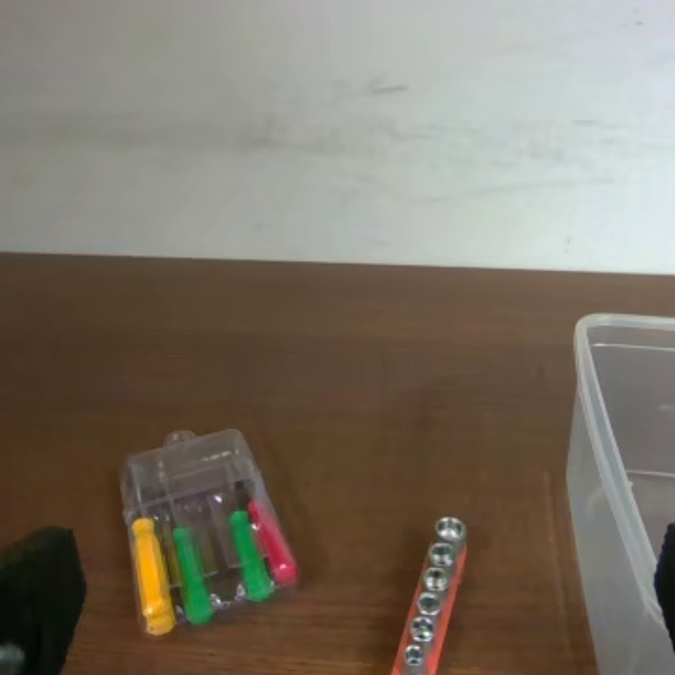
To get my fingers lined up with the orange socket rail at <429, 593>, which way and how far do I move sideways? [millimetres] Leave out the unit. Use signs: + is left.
-26
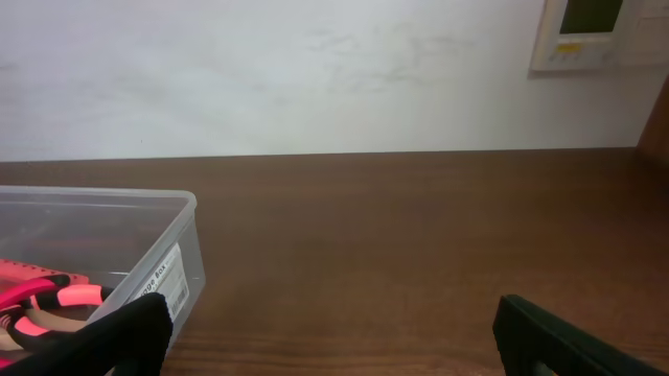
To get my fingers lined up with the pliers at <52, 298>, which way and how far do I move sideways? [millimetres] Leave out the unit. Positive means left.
245
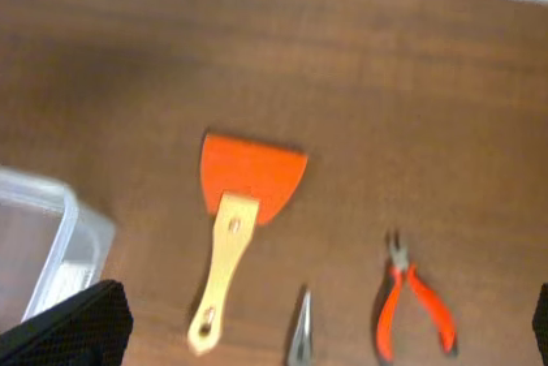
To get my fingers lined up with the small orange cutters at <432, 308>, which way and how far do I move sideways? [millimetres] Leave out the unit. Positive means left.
-88
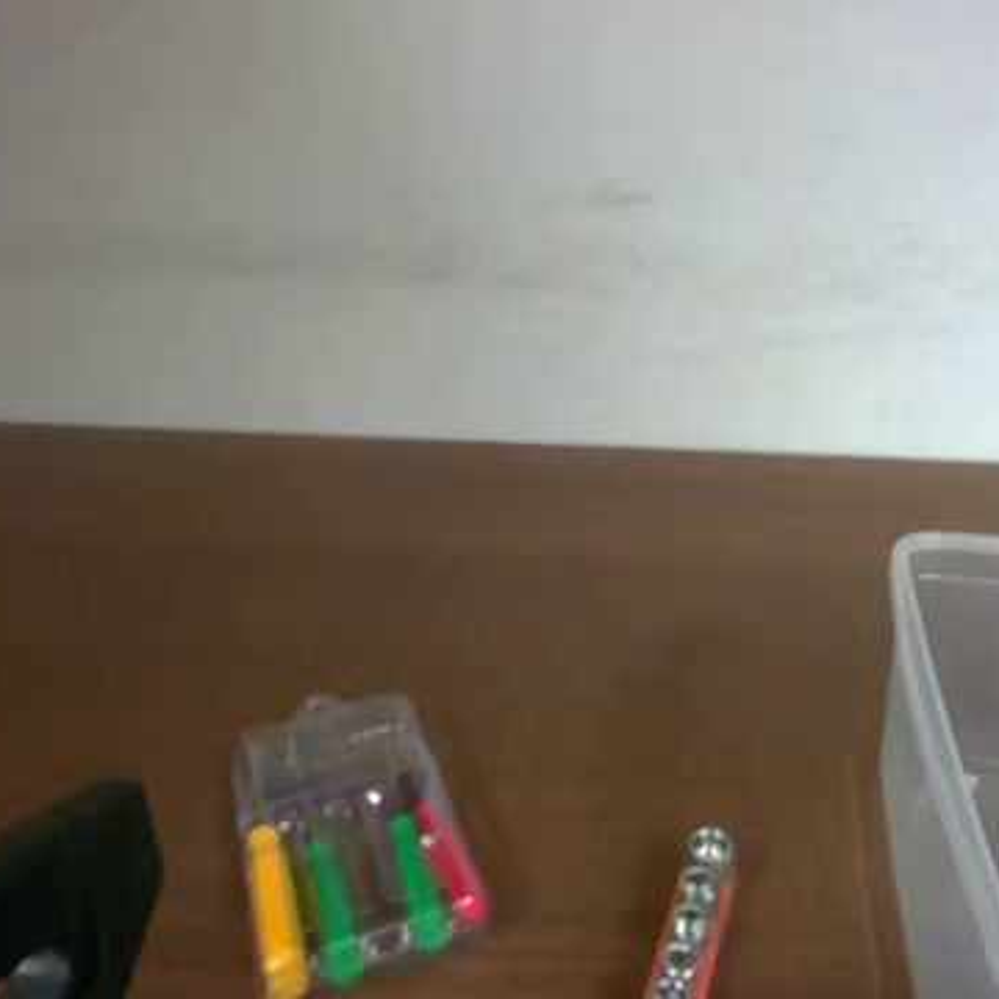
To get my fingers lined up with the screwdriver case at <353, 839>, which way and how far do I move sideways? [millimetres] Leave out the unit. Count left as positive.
84
